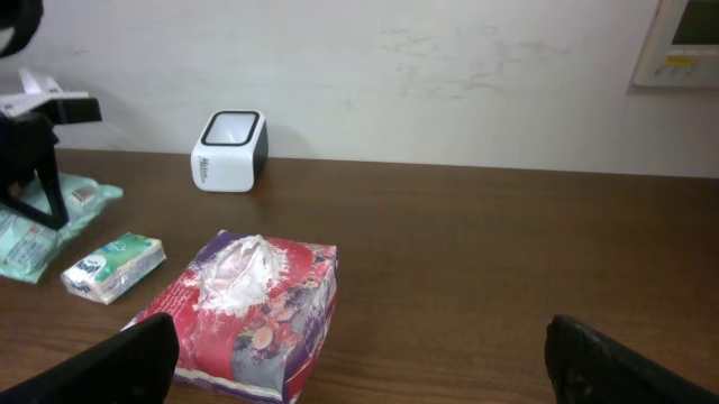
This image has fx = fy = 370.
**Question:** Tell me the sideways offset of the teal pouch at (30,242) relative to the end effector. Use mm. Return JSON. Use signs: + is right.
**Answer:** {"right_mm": -299}

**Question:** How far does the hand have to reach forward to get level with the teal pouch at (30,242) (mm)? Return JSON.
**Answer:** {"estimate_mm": 210}

